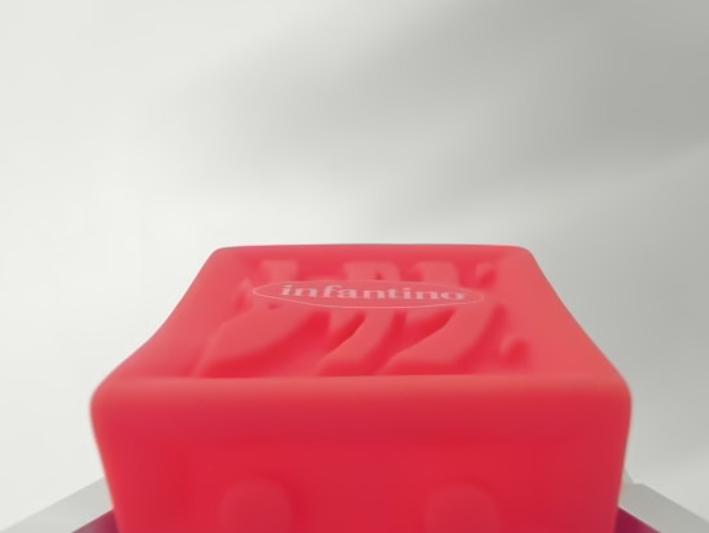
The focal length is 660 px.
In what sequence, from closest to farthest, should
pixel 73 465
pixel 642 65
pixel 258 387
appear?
pixel 258 387, pixel 642 65, pixel 73 465

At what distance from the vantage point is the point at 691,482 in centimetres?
29.3

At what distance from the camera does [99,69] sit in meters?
0.255

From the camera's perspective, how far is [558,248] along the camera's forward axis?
0.265m

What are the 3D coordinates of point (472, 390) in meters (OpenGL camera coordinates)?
(0.012, -0.013, -0.068)

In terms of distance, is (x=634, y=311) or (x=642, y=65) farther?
(x=634, y=311)

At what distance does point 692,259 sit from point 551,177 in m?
0.067

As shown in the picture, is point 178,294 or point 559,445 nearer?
point 559,445

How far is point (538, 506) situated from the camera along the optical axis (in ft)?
0.239

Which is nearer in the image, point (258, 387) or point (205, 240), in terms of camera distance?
point (258, 387)

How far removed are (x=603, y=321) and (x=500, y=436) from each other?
8.76 inches

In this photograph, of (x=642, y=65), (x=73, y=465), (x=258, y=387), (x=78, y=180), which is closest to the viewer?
(x=258, y=387)

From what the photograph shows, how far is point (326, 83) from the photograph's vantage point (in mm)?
251

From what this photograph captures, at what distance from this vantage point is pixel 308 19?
245mm

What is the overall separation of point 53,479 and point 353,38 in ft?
0.773

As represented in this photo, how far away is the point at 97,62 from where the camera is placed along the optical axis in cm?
25.4

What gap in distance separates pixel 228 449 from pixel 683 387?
26.2 cm

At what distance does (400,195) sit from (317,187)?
0.033 meters

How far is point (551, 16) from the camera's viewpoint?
24.0 cm

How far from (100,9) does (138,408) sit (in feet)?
0.727

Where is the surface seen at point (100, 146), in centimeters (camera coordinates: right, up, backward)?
(-9.8, 4.6, -26.4)

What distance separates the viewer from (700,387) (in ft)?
0.916

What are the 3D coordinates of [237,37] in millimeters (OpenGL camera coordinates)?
(-43, 84, -249)
